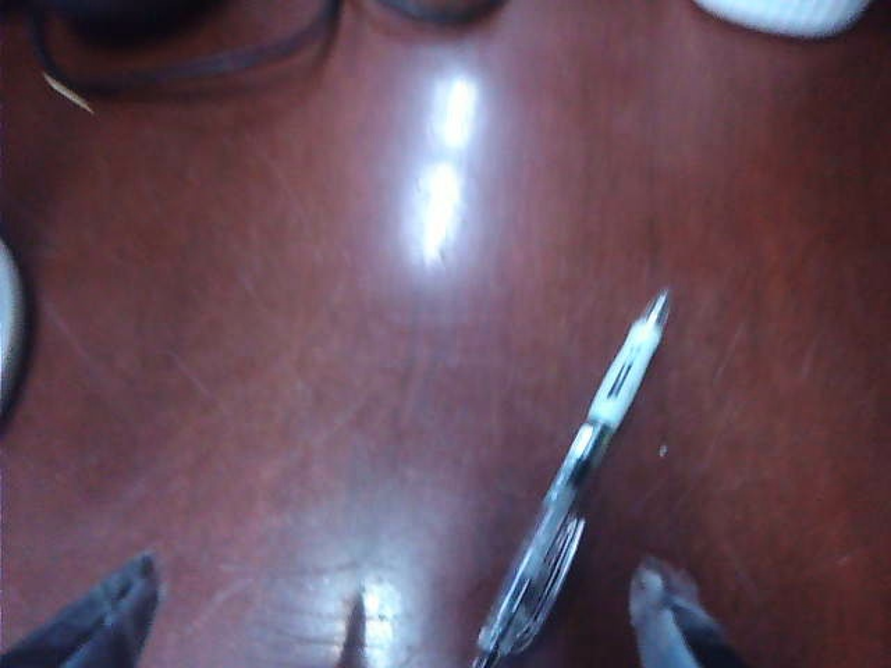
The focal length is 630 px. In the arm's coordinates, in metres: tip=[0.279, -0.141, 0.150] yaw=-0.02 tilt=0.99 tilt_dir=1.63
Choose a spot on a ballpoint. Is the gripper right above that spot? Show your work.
Ballpoint: at (578, 479)
Spot straight below the gripper: (465, 628)
Offset right in the picture ≈ 0.037 m
Offset up in the picture ≈ 0.045 m
Picture right, in the arm's axes = (cos(yaw), sin(yaw)) = (cos(-0.02), sin(-0.02)) = (1.000, -0.020)
Picture up, in the arm's axes = (-sin(yaw), cos(yaw)) = (0.020, 1.000)
Move = offset right × picture right + offset up × picture up = 0.037 × (1.000, -0.020) + 0.045 × (0.020, 1.000) = (0.038, 0.044) m
Target = tip + move = (0.279, -0.141) + (0.038, 0.044) = (0.317, -0.097) m
Length of the move = √(0.038² + 0.044²) = 0.058 m
Lined up (within 0.02 m)? 0.058 ≥ 0.02, so no
